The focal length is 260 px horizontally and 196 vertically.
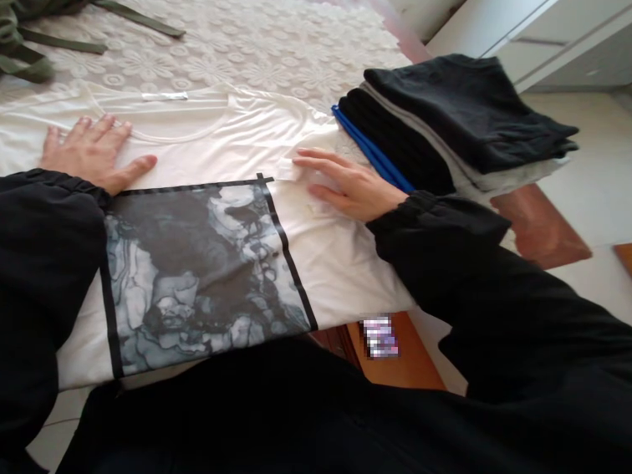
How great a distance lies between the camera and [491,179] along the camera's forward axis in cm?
40.1

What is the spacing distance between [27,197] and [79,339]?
0.596 feet

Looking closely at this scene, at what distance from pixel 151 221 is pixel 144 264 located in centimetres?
6.7

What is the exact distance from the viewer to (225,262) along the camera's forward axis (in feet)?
0.956

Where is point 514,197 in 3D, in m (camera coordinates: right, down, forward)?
(0.326, -0.092, 0.547)

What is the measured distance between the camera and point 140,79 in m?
0.330

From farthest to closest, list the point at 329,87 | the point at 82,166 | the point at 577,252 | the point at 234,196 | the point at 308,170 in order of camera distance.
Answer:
the point at 577,252
the point at 329,87
the point at 308,170
the point at 234,196
the point at 82,166

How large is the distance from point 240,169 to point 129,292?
247 mm

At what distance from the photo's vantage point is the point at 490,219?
1.056 feet

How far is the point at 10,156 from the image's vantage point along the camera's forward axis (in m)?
0.222

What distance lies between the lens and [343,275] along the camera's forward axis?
13.74 inches

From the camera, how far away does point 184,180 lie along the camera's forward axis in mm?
304

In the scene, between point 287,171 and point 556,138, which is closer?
point 287,171

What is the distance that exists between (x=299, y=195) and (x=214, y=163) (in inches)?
5.16

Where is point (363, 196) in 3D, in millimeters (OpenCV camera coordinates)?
(50, -62, 316)

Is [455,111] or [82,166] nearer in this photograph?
[82,166]

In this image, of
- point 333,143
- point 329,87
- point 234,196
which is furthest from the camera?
point 329,87

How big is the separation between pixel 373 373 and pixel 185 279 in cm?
57.1

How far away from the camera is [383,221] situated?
12.98 inches

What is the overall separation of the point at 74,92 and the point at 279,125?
0.295m

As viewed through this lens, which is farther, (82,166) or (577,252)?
(577,252)

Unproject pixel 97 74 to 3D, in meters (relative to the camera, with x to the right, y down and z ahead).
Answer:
(-0.316, -0.320, 0.306)

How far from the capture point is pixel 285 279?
31.8 centimetres
